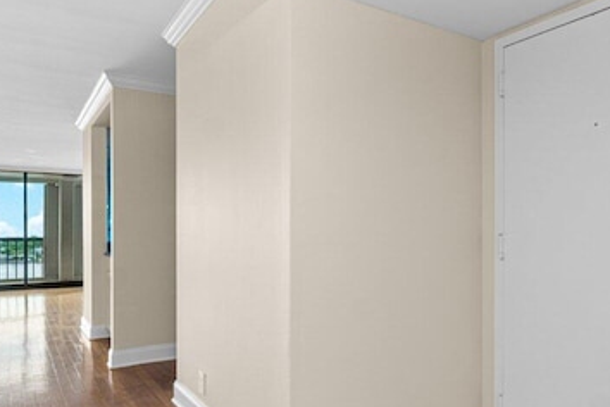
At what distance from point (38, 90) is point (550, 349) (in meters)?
5.13

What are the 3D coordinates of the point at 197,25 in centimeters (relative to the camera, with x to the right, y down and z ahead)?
(-64, -107, 317)

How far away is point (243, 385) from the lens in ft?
8.29

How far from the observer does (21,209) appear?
10.9 metres

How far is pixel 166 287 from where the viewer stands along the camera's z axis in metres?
4.82

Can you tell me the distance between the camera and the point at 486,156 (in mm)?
2706

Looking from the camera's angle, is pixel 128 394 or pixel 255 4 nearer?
pixel 255 4

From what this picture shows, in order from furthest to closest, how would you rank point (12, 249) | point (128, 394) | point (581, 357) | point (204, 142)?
point (12, 249)
point (128, 394)
point (204, 142)
point (581, 357)

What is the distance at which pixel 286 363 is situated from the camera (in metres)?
2.12

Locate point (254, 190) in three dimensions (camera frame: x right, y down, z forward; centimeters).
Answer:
(-24, -6, 246)

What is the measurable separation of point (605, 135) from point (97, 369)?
424 centimetres

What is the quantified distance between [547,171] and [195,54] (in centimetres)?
222

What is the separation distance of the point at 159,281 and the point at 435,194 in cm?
314

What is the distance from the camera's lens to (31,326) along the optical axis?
6.50 metres

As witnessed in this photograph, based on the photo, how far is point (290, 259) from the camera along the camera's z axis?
7.00 ft

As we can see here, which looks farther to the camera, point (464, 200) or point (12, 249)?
point (12, 249)

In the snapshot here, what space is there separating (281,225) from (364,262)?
435 millimetres

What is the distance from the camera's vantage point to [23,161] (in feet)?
32.7

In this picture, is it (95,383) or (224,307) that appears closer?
(224,307)

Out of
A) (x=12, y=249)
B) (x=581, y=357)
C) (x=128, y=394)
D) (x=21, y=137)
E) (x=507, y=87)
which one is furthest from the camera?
(x=12, y=249)

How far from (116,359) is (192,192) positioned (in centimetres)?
217

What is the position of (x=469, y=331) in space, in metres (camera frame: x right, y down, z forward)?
(0.90, 0.70, 2.63)

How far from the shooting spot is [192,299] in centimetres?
325
